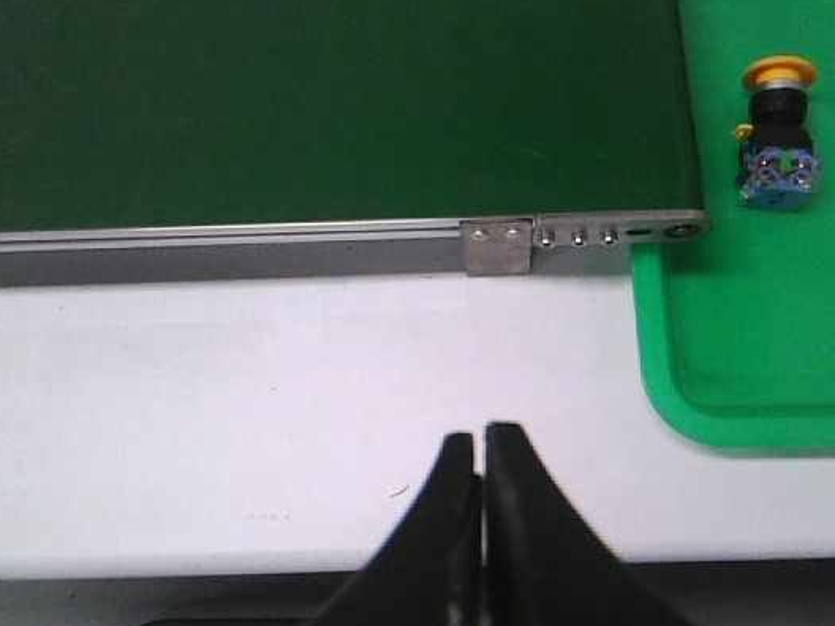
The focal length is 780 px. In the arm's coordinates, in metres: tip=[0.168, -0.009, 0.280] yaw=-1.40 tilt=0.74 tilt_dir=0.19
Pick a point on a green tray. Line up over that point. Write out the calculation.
Green tray: pixel (824, 324)
Where the gripper would land: (506, 558)
Error right in the image ~ 0.162 m
Error up in the image ~ 0.107 m
Image right, in the arm's axes = (cos(yaw), sin(yaw)) = (cos(-1.40), sin(-1.40)) = (0.170, -0.985)
Image up, in the arm's axes = (-sin(yaw), cos(yaw)) = (0.985, 0.170)
Move = error right * image right + error up * image up = 0.162 * (0.170, -0.985) + 0.107 * (0.985, 0.170) = (0.133, -0.141) m
Target = tip + move = (0.168, -0.009) + (0.133, -0.141) = (0.301, -0.150) m
Length of the move = sqrt(0.133**2 + (-0.141)**2) = 0.194 m
Lined up before moving (within 0.02 m)? 0.194 >= 0.02, so no
